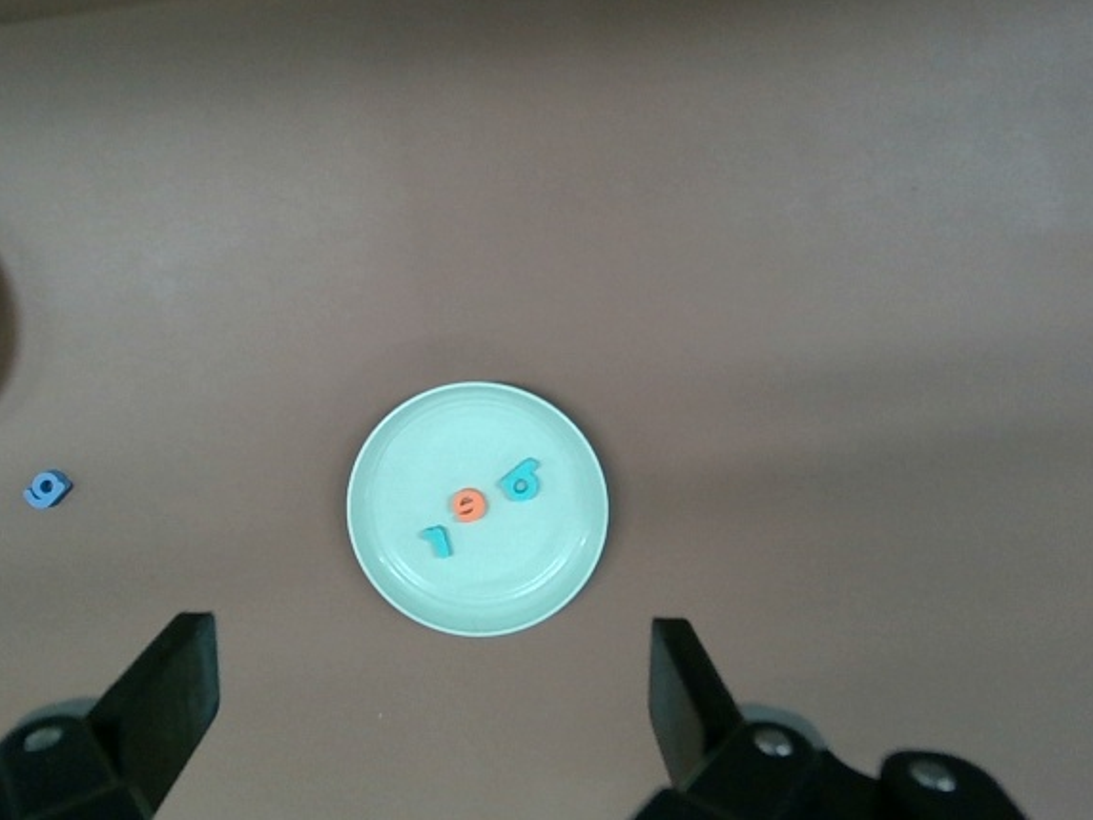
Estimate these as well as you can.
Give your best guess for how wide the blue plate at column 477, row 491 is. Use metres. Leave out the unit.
0.197
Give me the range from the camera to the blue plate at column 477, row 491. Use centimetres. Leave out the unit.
57.7
